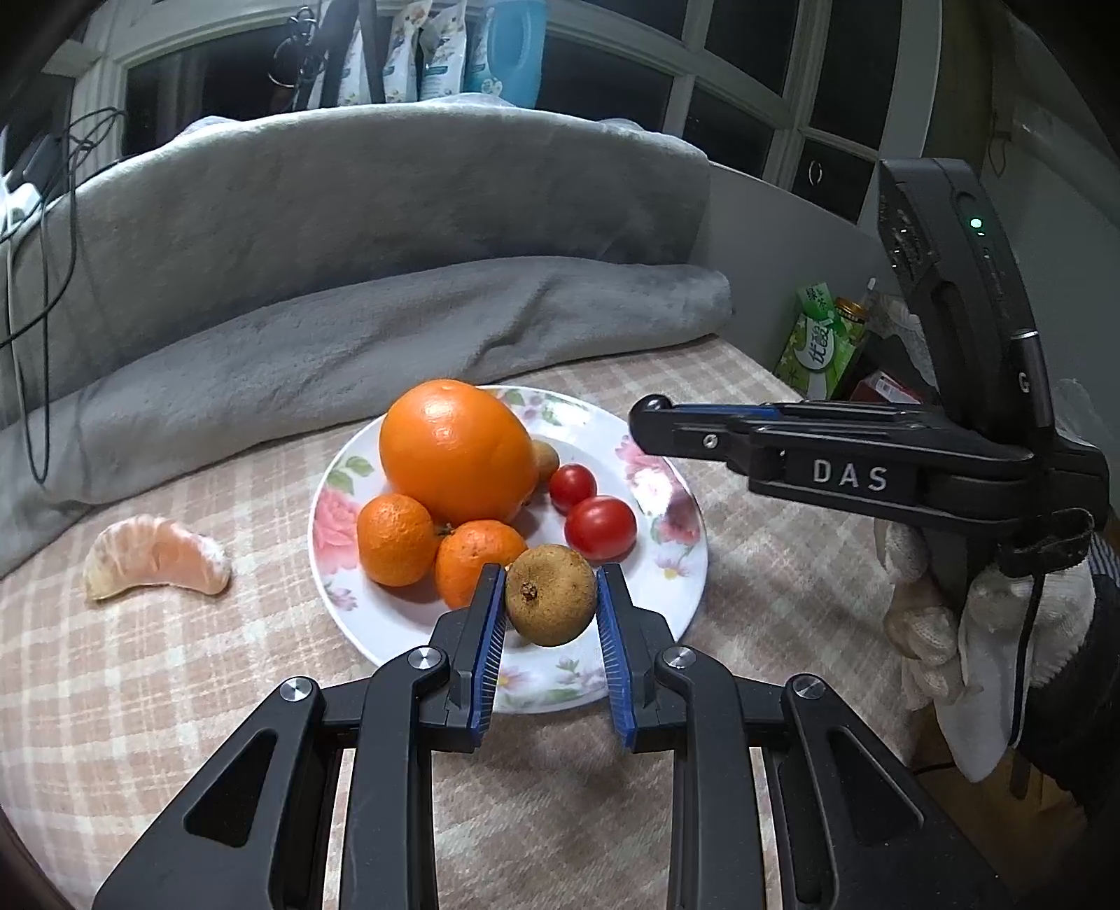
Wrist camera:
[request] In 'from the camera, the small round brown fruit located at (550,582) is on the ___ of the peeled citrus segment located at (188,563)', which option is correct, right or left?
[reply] right
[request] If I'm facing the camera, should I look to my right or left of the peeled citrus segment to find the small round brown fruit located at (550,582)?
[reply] left
